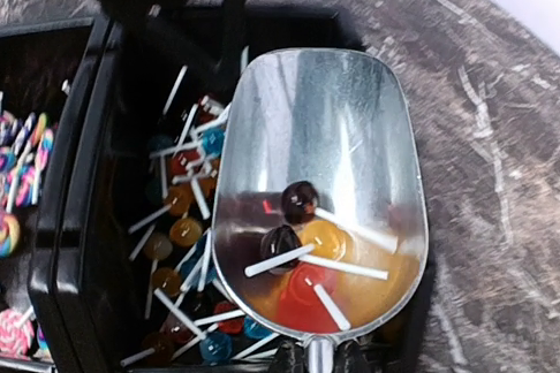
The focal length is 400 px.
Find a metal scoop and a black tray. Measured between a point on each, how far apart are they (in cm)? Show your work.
Metal scoop: pixel (320, 116), depth ≈ 13.2 cm
Black tray: pixel (100, 288), depth ≈ 11.3 cm
Difference in the image plane ≈ 9.3 cm
Depth difference = 13.2 − 11.3 = 1.9 cm
Distance = √(difference in the image plane² + depth difference²) = √(9.3² + 1.9²) = 9.5 cm
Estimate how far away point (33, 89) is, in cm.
18.6
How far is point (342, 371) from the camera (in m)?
0.07
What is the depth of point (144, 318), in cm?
15.7
